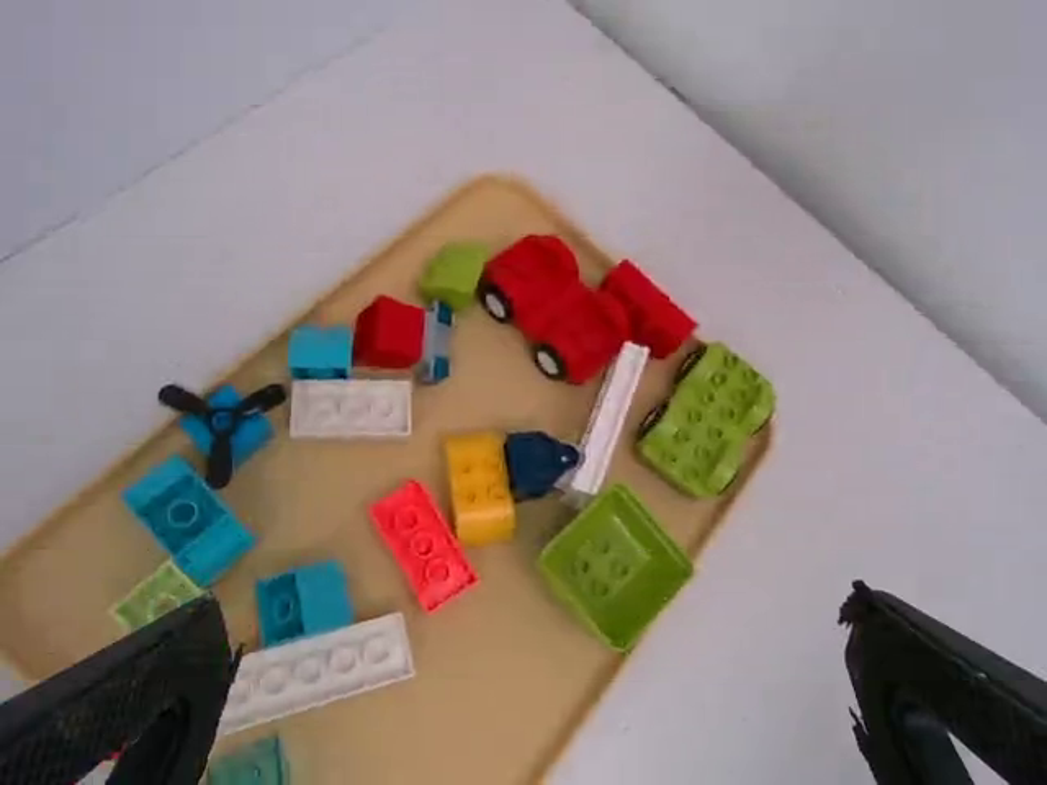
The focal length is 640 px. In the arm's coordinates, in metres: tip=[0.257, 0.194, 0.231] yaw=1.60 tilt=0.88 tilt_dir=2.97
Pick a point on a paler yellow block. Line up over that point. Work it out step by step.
Paler yellow block: pixel (481, 499)
Spot straight below the gripper: (421, 659)
Gap right in the picture ≈ 0.025 m
Gap up in the picture ≈ 0.080 m
Picture right, in the arm's axes = (cos(yaw), sin(yaw)) = (cos(1.60), sin(1.60)) = (-0.029, 1.000)
Picture up, in the arm's axes = (-sin(yaw), cos(yaw)) = (-1.000, -0.029)
Move = gap right × picture right + gap up × picture up = 0.025 × (-0.029, 1.000) + 0.080 × (-1.000, -0.029) = (-0.081, 0.023) m
Goal = tip + move = (0.257, 0.194) + (-0.081, 0.023) = (0.176, 0.217) m
Length of the move = √((-0.081)² + 0.023²) = 0.084 m
Lined up to begin with (within 0.02 m)? 0.084 ≥ 0.02, so no
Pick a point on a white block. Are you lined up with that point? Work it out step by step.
White block: pixel (303, 674)
Spot straight below the gripper: (421, 659)
Gap right in the picture ≈ -0.057 m
Gap up in the picture ≈ -0.007 m
Picture right, in the arm's axes = (cos(yaw), sin(yaw)) = (cos(1.60), sin(1.60)) = (-0.029, 1.000)
Picture up, in the arm's axes = (-sin(yaw), cos(yaw)) = (-1.000, -0.029)
Move = gap right × picture right + gap up × picture up = -0.057 × (-0.029, 1.000) + (-0.007) × (-1.000, -0.029) = (0.009, -0.057) m
Goal = tip + move = (0.257, 0.194) + (0.009, -0.057) = (0.266, 0.137) m
Length of the move = √(0.009² + (-0.057)²) = 0.058 m
Lined up (within 0.02 m)? 0.058 ≥ 0.02, so no
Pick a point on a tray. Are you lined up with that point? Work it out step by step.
Tray: pixel (511, 669)
Spot straight below the gripper: (421, 659)
Gap right in the picture ≈ 0.048 m
Gap up in the picture ≈ -0.005 m
Picture right, in the arm's axes = (cos(yaw), sin(yaw)) = (cos(1.60), sin(1.60)) = (-0.029, 1.000)
Picture up, in the arm's axes = (-sin(yaw), cos(yaw)) = (-1.000, -0.029)
Move = gap right × picture right + gap up × picture up = 0.048 × (-0.029, 1.000) + (-0.005) × (-1.000, -0.029) = (0.004, 0.048) m
Goal = tip + move = (0.257, 0.194) + (0.004, 0.048) = (0.261, 0.242) m
Length of the move = √(0.004² + 0.048²) = 0.048 m
Lined up (within 0.02 m)? 0.048 ≥ 0.02, so no
